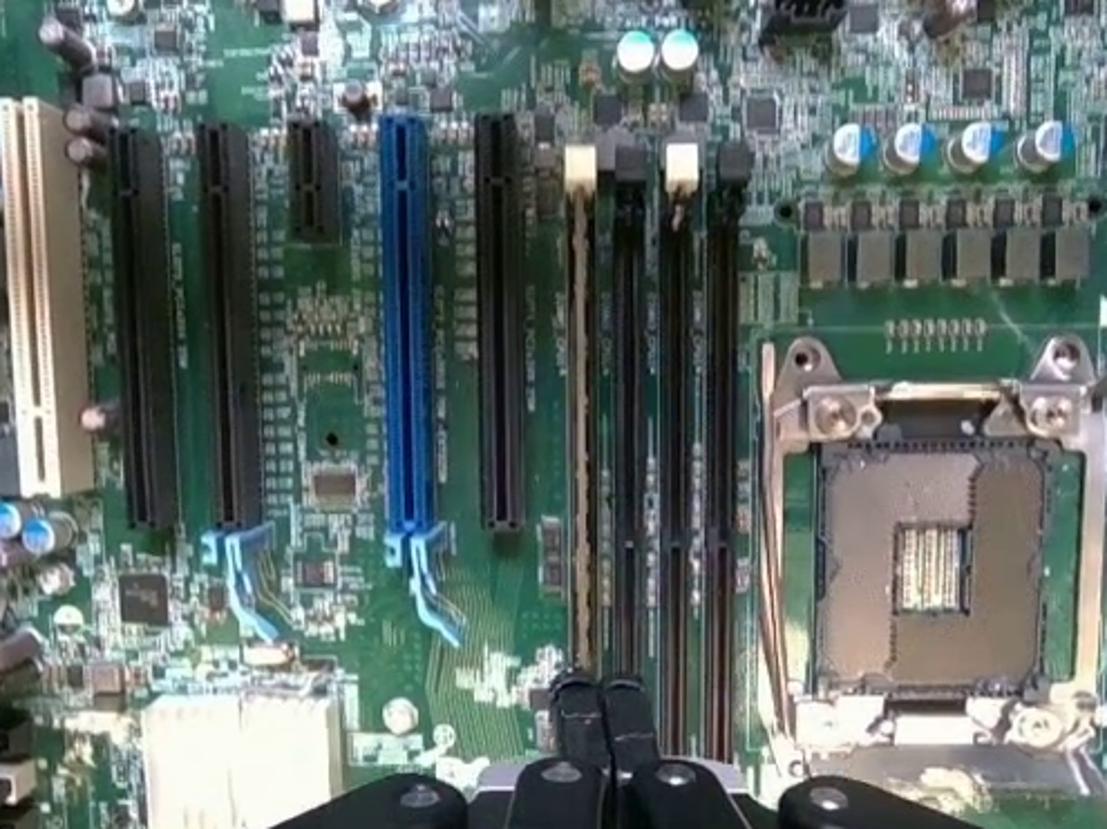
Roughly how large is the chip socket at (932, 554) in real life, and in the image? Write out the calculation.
Physical size ≈ 5.7 cm
Edge pixels: (929, 696), (936, 444)
Apparent size = sqrt((936 - 929)^2 + (696 - 444)^2) = 252 px
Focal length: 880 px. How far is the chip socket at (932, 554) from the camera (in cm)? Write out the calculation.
Distance = focal length * physical size / apparent size = 880 * 5.7 / 252 = 19.9 cm
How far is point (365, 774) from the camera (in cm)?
21.0
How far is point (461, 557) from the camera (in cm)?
20.4
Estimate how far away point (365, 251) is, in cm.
19.9
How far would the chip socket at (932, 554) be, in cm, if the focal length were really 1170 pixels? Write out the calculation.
Distance = focal length * physical size / apparent size = 1170 * 5.7 / 252 = 26.5 cm
